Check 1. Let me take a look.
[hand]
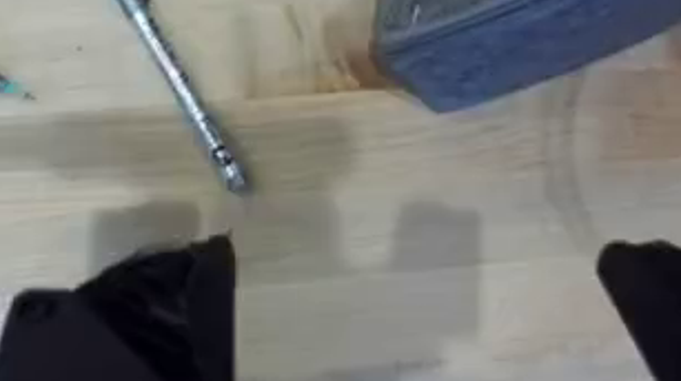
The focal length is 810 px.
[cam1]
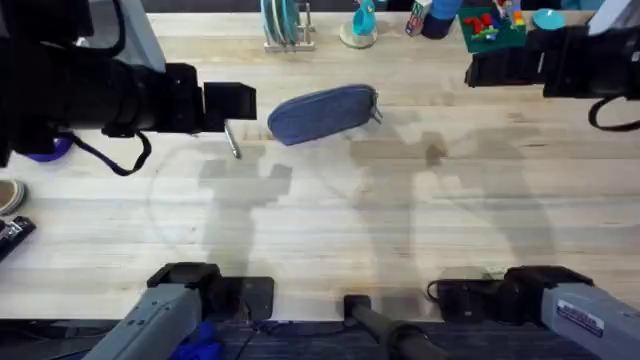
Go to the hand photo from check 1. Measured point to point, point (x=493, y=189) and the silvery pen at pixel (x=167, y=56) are 17.6 centimetres apart.
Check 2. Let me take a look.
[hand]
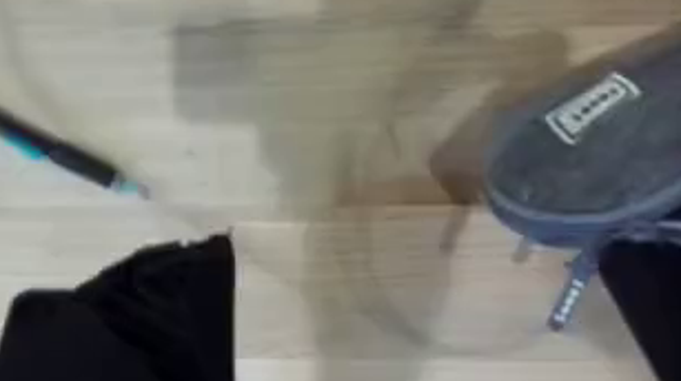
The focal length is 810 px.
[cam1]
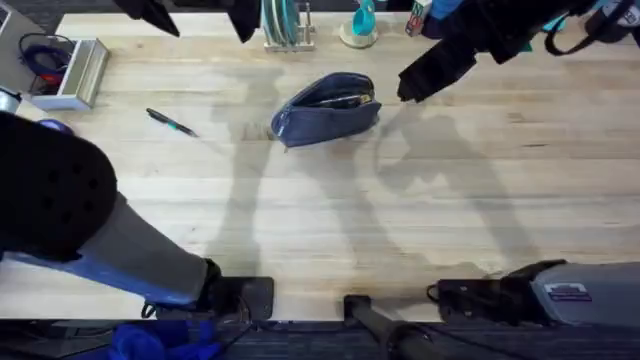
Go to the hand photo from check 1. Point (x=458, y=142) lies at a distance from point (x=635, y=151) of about 9.4 centimetres.
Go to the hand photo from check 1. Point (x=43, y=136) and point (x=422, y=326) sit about 20.9 centimetres from each other.
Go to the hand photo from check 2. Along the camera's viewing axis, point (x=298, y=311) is 44.8 centimetres out.
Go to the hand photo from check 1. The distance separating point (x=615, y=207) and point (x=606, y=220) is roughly 0.8 centimetres.
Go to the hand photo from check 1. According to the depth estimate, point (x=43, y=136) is 37.1 centimetres from the camera.
